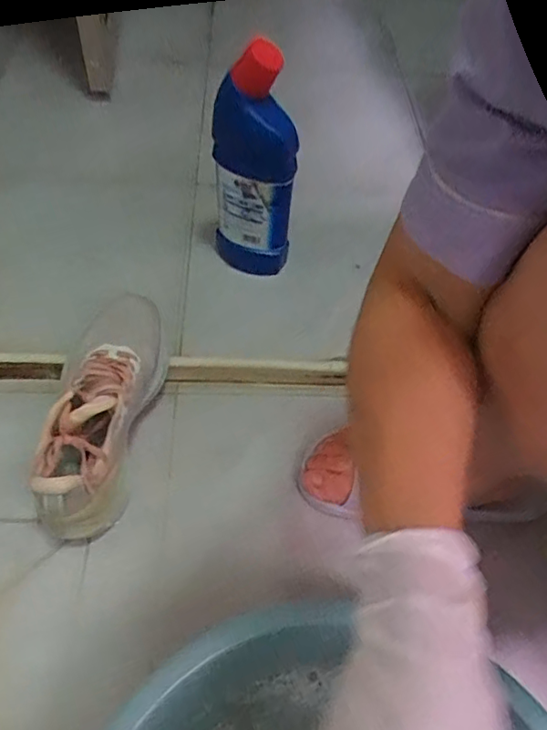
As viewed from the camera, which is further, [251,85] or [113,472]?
[251,85]

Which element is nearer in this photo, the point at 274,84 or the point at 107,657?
the point at 107,657

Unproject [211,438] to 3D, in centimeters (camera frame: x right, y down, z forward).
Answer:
(-6.9, 8.2, 62.6)

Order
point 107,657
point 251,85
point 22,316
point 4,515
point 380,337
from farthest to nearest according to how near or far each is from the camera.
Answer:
point 22,316, point 251,85, point 4,515, point 107,657, point 380,337

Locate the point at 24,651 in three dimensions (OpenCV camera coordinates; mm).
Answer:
(-213, 245, 478)

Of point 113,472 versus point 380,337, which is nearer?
point 380,337

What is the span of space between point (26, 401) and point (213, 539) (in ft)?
0.893

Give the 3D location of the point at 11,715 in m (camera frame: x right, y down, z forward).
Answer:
(-0.212, 0.284, 0.453)

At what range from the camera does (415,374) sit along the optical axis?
313 mm

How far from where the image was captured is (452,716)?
231 mm

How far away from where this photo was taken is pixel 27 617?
1.622 ft

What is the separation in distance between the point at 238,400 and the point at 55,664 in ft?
1.028

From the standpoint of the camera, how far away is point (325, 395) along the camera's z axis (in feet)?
2.155

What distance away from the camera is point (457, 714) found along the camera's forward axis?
231 mm

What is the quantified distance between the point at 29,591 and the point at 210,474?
0.201 m

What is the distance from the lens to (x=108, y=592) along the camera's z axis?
510 millimetres

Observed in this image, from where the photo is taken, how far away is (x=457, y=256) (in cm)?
29.6

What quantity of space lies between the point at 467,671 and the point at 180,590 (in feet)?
1.117

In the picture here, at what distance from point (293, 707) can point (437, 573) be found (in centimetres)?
24.1

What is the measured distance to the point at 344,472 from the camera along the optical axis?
22.13 inches

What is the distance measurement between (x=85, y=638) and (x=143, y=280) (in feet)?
2.702

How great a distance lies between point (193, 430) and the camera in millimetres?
628

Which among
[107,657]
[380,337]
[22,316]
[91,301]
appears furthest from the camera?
[91,301]
